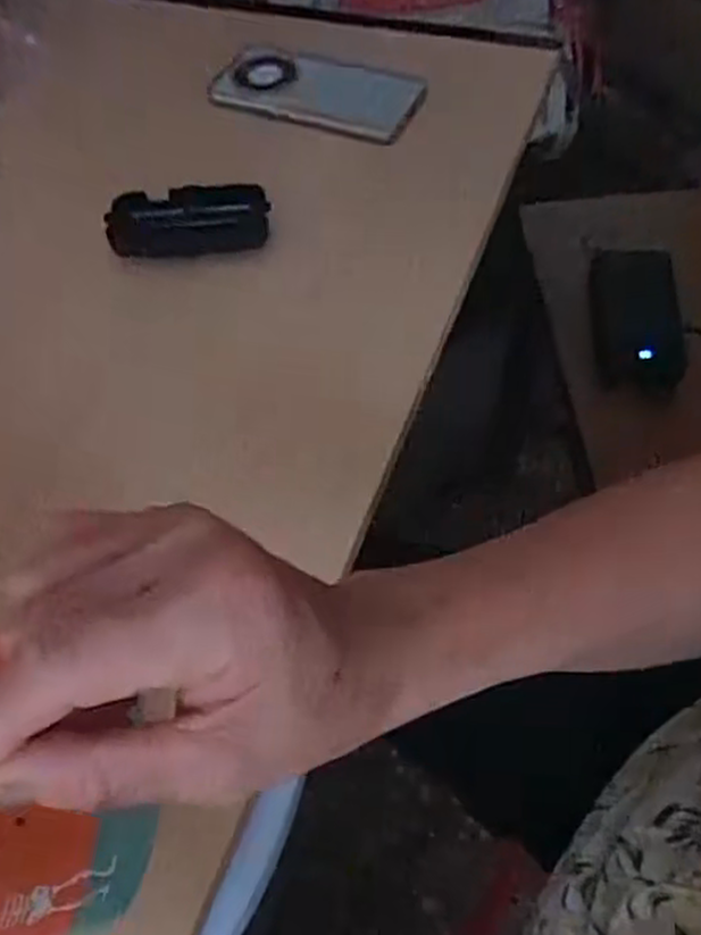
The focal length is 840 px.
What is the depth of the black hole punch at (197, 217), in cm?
60.3
